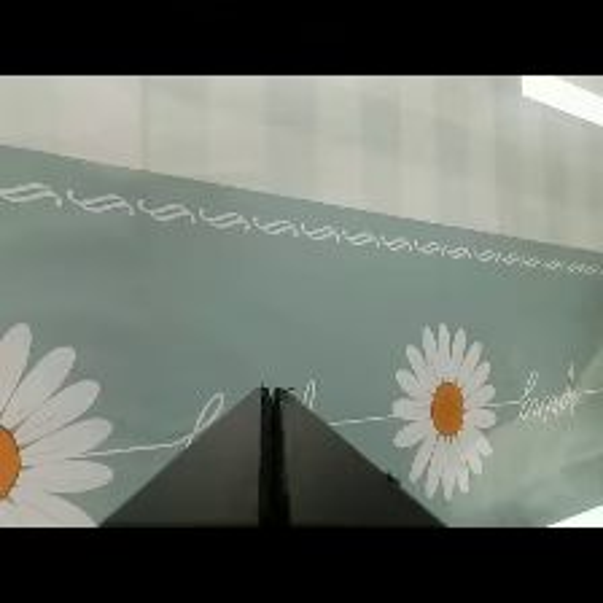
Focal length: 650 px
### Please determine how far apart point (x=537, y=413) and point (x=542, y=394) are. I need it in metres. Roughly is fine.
About 0.02 metres.

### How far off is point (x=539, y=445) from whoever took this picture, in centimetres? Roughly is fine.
Its depth is about 52 centimetres.

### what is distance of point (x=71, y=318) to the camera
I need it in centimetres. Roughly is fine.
It's 28 centimetres away.

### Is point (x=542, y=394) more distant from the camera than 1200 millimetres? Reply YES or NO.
NO.

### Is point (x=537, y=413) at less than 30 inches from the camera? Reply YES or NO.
YES.

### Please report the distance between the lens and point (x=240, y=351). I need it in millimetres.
341 millimetres, roughly.

